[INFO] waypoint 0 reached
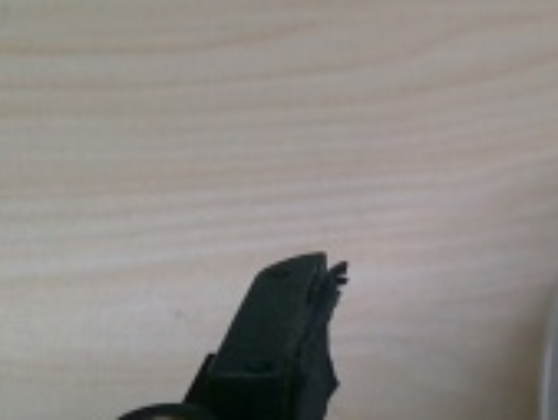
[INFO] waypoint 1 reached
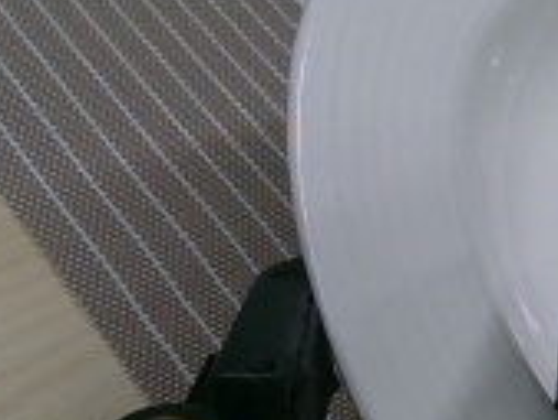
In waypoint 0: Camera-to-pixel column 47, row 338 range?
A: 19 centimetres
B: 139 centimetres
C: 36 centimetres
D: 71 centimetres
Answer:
A
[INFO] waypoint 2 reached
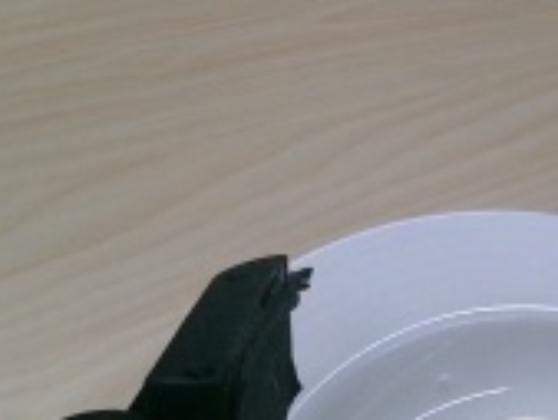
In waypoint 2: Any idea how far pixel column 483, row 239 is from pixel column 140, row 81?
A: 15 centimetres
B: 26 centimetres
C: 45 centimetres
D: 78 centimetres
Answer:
A
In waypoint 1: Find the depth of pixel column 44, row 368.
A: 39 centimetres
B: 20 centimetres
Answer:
B
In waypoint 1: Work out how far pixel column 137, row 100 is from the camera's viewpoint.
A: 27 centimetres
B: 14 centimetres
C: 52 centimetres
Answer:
A
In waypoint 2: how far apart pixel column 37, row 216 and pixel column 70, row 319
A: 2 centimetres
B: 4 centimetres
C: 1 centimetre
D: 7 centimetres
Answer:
B
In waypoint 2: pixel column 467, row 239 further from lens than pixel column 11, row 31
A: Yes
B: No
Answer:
B
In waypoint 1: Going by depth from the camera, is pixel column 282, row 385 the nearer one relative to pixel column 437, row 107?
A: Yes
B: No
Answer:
A
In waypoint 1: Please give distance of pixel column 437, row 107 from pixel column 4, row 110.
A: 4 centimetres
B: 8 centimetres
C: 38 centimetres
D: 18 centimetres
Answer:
D
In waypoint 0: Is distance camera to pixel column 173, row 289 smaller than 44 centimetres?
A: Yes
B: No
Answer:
A
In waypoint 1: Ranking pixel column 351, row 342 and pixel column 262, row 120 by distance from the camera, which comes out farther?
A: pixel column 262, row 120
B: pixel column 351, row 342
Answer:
A
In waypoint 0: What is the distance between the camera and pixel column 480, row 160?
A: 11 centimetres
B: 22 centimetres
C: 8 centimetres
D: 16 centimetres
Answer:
B
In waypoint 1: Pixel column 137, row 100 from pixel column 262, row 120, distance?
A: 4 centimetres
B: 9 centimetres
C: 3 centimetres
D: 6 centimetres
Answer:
A
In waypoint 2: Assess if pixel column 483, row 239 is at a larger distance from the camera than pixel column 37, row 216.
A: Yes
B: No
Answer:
B
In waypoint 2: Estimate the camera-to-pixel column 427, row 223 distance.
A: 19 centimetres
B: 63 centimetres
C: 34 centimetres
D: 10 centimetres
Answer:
A
